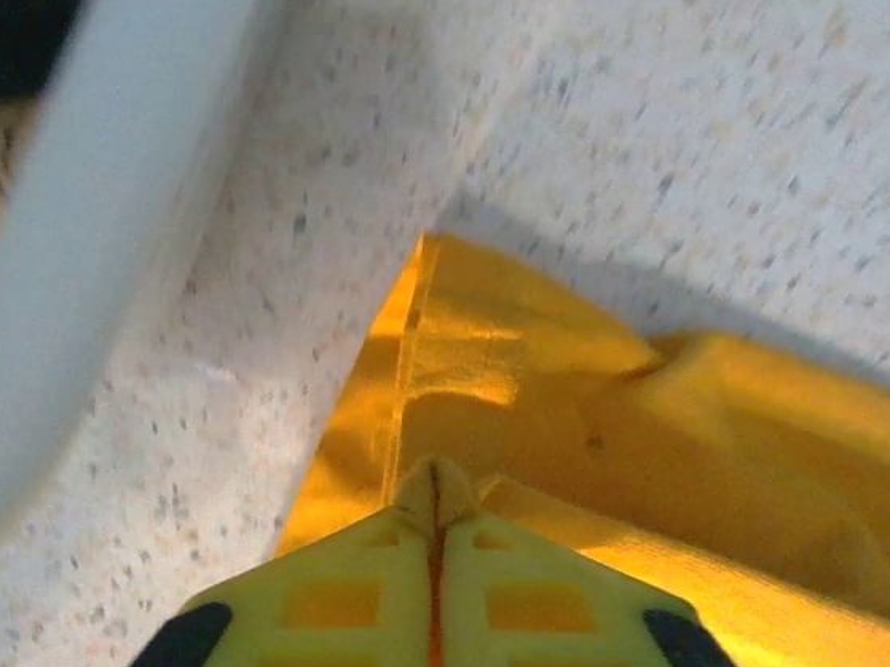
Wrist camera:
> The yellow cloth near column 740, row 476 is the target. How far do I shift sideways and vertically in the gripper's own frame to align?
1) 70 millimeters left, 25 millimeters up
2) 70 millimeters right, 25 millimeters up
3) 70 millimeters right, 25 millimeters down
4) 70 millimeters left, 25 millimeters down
3) 70 millimeters right, 25 millimeters down
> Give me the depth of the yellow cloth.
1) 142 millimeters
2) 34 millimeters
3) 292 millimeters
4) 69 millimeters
1) 142 millimeters
